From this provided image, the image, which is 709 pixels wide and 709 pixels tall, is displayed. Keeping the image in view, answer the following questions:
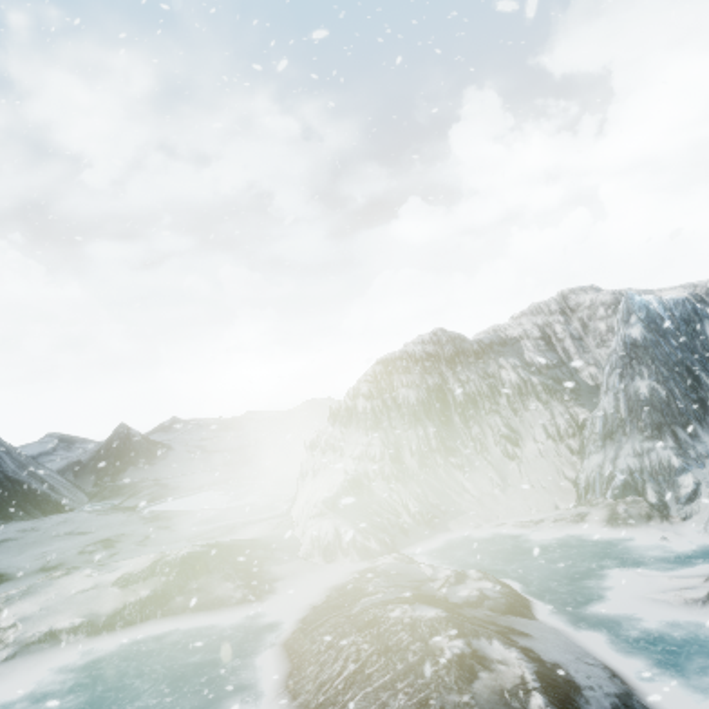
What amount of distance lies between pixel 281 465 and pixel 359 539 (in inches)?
681

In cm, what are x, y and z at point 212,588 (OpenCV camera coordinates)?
(-298, 494, 1138)

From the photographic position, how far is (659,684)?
669 centimetres

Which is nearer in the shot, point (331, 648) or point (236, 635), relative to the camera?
point (331, 648)

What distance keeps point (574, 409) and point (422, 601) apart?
11.3m

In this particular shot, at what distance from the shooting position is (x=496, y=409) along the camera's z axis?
17807 millimetres

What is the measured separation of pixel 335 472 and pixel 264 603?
5903 mm

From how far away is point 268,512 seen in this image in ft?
65.5

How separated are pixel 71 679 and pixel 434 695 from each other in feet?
21.3

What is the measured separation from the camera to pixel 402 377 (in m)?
18.2

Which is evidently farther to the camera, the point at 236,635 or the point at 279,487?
the point at 279,487

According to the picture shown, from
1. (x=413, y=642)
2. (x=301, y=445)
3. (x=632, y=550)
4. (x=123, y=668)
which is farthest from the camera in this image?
(x=301, y=445)

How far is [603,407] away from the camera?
16.4 m

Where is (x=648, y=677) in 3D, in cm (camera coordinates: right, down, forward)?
(350, 391, 686)

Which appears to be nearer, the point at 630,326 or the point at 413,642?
the point at 413,642

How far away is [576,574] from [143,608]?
8.42 metres

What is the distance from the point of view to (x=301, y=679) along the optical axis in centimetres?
729

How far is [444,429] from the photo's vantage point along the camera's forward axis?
17.1 meters

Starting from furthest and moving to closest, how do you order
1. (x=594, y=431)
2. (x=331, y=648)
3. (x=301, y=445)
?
(x=301, y=445) > (x=594, y=431) > (x=331, y=648)

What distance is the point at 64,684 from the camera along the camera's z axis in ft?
28.1

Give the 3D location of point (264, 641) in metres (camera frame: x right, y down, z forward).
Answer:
(-1.53, 4.91, 9.23)

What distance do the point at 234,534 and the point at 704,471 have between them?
39.5 feet

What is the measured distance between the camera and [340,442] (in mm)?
17295
